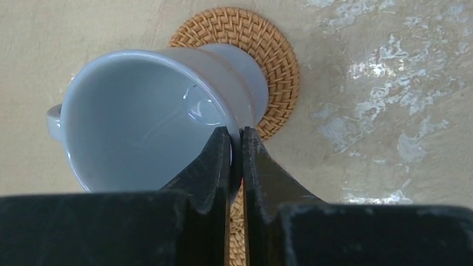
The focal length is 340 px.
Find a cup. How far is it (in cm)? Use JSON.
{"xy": [140, 112], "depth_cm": 17.9}
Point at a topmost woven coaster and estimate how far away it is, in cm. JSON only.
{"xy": [236, 27], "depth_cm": 23.7}
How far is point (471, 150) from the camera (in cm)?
21.5
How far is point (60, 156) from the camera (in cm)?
28.5
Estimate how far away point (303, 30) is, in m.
0.230
